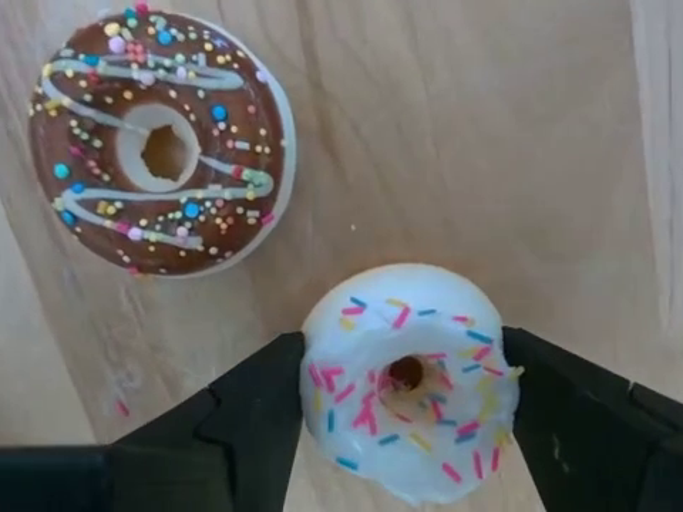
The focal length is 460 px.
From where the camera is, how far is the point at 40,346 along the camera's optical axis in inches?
4.07

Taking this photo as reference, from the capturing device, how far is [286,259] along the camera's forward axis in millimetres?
103

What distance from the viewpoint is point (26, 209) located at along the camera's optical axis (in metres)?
0.098

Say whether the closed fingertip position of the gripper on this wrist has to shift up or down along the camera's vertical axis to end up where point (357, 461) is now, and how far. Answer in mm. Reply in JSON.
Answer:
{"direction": "down", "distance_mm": 20}

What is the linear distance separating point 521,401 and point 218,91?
8.1 centimetres

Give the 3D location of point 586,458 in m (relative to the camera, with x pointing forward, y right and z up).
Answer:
(0.069, 0.038, -0.031)

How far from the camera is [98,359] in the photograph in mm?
105

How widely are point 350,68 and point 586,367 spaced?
0.074m

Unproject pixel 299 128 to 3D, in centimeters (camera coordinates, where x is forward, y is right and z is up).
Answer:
(9.8, -0.9, 2.7)

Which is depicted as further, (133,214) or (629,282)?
(629,282)

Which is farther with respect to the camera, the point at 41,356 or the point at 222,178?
the point at 41,356

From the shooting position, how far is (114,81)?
0.078m

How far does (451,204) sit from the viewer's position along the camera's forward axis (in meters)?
0.103

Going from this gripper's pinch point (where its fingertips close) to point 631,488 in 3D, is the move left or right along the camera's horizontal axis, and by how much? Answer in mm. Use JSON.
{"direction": "right", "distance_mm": 25}

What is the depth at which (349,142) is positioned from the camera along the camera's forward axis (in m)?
0.099

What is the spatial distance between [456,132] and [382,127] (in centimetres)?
1.6

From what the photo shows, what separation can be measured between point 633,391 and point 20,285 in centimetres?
11.9

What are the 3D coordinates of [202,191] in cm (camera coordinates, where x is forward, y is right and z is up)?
(8.3, -2.5, 1.1)

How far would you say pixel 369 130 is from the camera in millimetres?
99

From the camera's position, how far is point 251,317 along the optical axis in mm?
105

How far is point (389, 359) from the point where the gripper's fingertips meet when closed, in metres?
0.020

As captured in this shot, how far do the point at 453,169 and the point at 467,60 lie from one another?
0.023m

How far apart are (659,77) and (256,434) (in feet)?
0.365

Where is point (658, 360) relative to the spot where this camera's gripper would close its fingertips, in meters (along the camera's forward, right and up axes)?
(0.005, 0.067, -0.007)

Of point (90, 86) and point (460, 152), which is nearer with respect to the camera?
point (90, 86)
